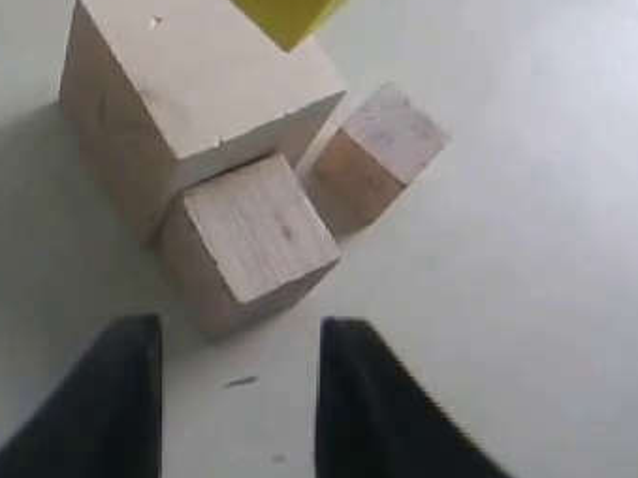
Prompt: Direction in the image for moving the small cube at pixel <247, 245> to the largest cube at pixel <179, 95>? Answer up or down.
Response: up

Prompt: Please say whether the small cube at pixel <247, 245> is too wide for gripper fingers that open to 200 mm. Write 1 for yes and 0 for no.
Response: 0

